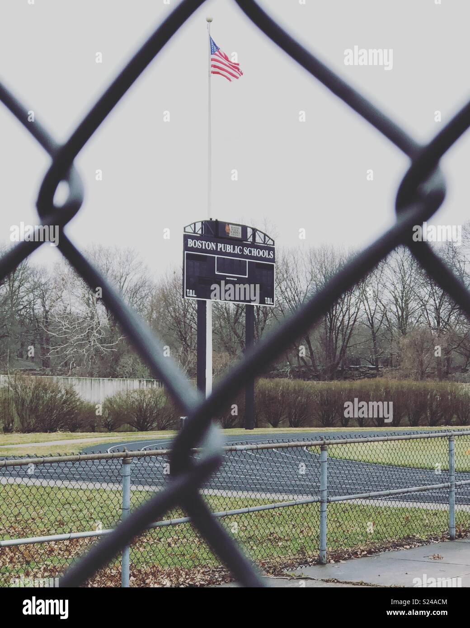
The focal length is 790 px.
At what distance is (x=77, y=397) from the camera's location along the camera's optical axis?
2733cm

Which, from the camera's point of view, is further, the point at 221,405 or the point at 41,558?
the point at 41,558

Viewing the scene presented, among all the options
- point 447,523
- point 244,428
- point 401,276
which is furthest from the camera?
point 244,428

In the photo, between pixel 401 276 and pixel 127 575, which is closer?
pixel 401 276

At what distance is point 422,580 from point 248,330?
18.1 meters

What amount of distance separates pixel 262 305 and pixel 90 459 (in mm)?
20854

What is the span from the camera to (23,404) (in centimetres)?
2653

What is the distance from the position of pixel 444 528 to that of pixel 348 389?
78.2 feet

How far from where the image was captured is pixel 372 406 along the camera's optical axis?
32.9 meters

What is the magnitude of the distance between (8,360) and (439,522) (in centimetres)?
1936

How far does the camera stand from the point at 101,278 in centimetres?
123

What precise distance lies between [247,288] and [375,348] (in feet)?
21.1

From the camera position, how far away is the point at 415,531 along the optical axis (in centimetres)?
873

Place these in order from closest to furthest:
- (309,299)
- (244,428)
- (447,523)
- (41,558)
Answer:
(309,299)
(41,558)
(447,523)
(244,428)

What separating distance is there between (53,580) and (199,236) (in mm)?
19531

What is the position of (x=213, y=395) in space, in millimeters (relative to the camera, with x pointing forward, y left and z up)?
(1080, 29, -112)

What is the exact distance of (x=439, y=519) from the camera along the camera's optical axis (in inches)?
377

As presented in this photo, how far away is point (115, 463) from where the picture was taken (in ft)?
53.3

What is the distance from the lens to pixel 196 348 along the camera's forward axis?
28.5m

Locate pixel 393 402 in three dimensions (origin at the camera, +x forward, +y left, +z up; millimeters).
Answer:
(32094, -6472, -3610)

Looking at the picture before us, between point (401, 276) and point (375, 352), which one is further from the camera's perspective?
point (375, 352)

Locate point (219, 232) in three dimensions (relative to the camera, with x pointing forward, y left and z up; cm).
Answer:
(2575, 51, 266)

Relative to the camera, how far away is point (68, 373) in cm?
2747
